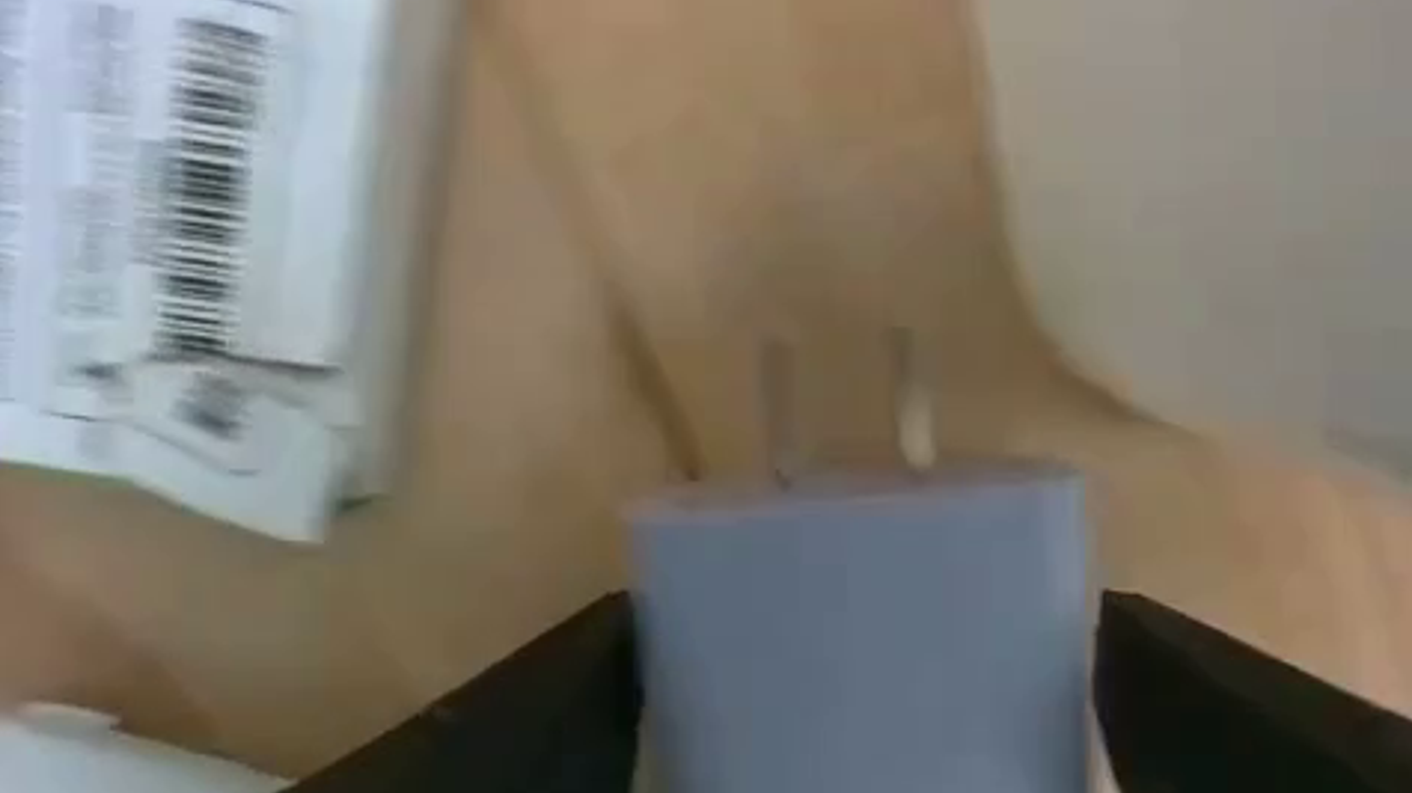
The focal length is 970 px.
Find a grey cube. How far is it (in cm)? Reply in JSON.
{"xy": [860, 687], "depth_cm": 8.8}
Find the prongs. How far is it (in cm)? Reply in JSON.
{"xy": [917, 417], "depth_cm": 10.7}
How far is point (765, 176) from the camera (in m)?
0.10
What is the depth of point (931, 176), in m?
0.10
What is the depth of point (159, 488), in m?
0.09
